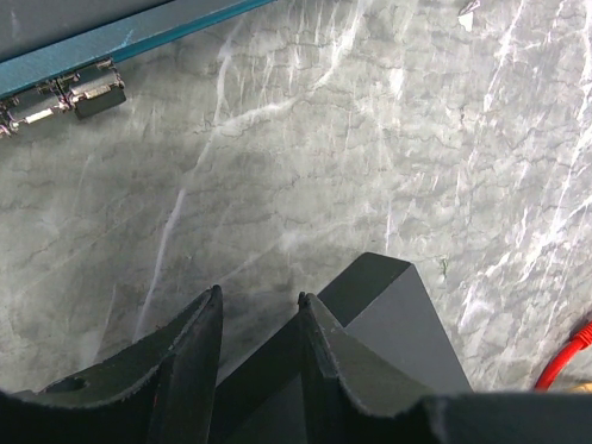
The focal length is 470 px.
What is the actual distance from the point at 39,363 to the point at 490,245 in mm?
192

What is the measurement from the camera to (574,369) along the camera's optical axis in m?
0.276

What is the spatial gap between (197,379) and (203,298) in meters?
0.027

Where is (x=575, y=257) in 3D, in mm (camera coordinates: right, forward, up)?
(155, 262, -20)

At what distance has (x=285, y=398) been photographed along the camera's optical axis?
0.149 m

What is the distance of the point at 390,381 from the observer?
0.079 meters

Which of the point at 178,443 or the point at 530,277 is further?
the point at 530,277

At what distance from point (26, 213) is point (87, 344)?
4.1 cm

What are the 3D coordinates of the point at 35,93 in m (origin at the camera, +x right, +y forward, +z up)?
(-0.058, 0.101, 0.028)

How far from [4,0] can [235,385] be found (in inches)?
4.87

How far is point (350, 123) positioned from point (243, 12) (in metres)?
0.054

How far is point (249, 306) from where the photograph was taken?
0.158 m

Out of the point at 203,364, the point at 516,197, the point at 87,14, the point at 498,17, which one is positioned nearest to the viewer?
the point at 87,14

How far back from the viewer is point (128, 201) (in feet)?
0.441

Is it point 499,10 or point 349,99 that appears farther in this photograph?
point 499,10

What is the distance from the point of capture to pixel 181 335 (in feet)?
0.333

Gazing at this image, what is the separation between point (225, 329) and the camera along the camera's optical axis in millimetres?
154

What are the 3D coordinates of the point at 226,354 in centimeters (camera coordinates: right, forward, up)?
(-2.4, 15.6, -4.5)

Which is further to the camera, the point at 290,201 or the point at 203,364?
the point at 290,201

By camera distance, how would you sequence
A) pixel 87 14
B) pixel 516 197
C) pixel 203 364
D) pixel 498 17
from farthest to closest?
pixel 516 197 → pixel 498 17 → pixel 203 364 → pixel 87 14

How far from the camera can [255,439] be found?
0.478 ft

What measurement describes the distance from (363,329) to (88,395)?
0.364 feet

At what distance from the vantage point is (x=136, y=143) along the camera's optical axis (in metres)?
0.134
